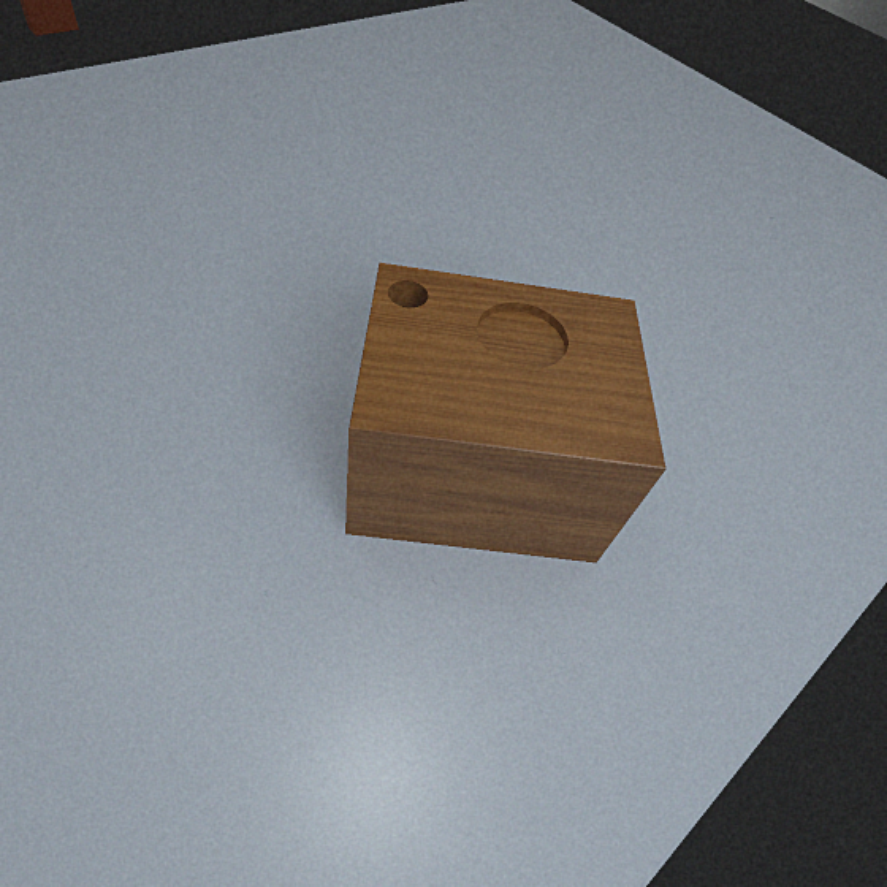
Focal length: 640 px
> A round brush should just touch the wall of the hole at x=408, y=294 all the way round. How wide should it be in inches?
0.7 inches
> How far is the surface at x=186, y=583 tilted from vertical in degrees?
90 degrees
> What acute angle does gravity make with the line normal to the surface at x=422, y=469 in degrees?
90 degrees
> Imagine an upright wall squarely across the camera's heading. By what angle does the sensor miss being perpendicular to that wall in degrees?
37 degrees
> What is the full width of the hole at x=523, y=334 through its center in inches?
1.5 inches
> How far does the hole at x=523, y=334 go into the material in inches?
0.2 inches
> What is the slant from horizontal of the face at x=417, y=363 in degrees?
0 degrees
